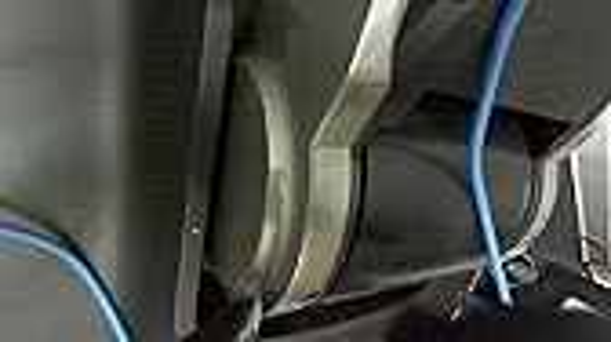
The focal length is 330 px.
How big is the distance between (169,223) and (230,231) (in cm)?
3.8

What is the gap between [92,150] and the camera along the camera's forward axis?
0.148 m

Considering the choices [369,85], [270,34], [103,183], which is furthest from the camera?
[103,183]

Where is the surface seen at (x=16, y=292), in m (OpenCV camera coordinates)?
(-0.129, 0.051, 0.146)

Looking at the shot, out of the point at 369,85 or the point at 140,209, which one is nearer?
the point at 369,85

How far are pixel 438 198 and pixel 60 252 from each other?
16.9 cm

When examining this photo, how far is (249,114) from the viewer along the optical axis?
12.4 cm

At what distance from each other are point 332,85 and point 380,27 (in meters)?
0.020

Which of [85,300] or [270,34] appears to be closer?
[270,34]

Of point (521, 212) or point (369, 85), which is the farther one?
point (521, 212)

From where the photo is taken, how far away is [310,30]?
0.342 feet

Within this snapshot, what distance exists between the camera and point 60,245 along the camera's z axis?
0.149m

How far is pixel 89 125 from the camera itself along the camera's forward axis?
145 millimetres

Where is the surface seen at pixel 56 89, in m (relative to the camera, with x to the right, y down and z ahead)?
(-0.104, -0.039, 0.138)

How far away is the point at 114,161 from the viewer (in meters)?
0.152

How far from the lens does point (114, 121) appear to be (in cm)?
14.8

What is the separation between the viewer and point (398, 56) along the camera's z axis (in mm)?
89

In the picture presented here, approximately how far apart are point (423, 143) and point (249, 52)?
3.16 inches

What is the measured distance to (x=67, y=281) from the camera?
0.155 meters

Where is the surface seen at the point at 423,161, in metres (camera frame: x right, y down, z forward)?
(0.048, -0.007, 0.126)

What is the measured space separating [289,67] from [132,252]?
121 mm

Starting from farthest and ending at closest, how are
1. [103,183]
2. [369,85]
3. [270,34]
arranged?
1. [103,183]
2. [270,34]
3. [369,85]

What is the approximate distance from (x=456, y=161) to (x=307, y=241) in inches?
2.91
